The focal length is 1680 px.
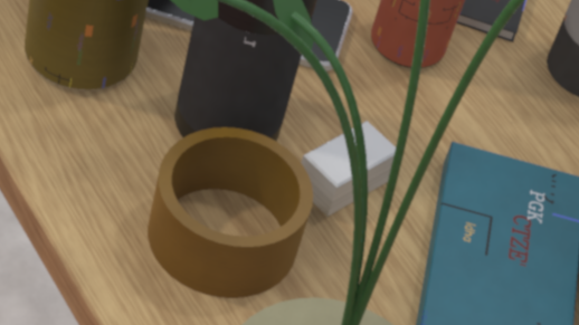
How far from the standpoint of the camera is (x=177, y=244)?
963 mm

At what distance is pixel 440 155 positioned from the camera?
3.586 ft

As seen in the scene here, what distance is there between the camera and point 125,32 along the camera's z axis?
1040 mm

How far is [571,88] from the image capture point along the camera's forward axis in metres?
1.154

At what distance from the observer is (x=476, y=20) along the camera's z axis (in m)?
1.176

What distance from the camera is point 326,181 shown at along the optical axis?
3.354 feet

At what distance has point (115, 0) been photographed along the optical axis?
1.011m

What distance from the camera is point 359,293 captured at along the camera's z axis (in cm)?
77.7

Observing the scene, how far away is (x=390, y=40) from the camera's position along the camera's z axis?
3.699 feet
